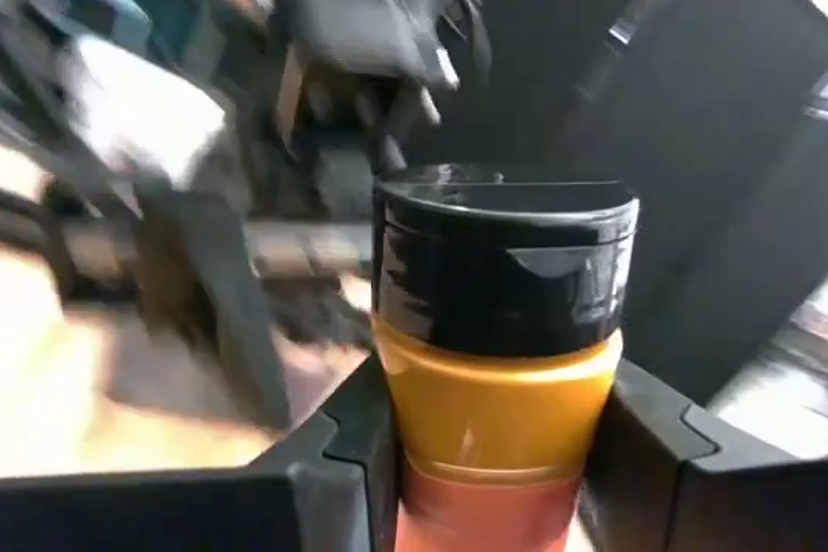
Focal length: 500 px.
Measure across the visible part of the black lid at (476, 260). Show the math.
Physical size ≈ 3.9 cm
Edges: (375, 258), (628, 264)
Size in the image = √((628 − 375)² + (264 − 258)²) = 253 px
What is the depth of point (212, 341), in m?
0.16
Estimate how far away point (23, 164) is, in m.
0.54
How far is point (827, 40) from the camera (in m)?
1.19
